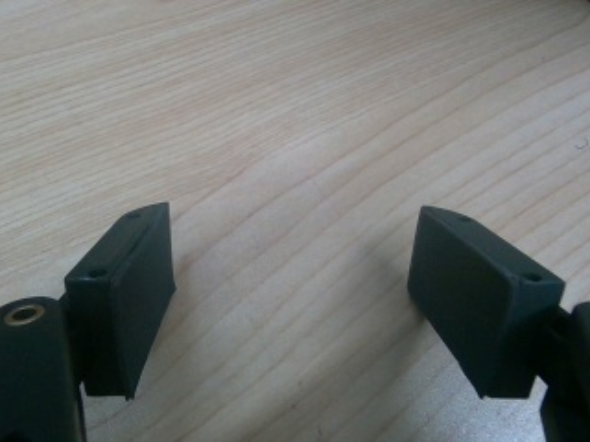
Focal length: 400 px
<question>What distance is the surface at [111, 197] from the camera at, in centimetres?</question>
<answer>~12.1 cm</answer>
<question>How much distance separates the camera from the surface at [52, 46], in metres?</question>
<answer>~0.155 m</answer>
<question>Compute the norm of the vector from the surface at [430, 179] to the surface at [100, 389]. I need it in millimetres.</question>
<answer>~111 mm</answer>
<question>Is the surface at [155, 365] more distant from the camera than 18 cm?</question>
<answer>no</answer>
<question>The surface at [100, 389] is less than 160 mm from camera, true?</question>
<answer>yes</answer>
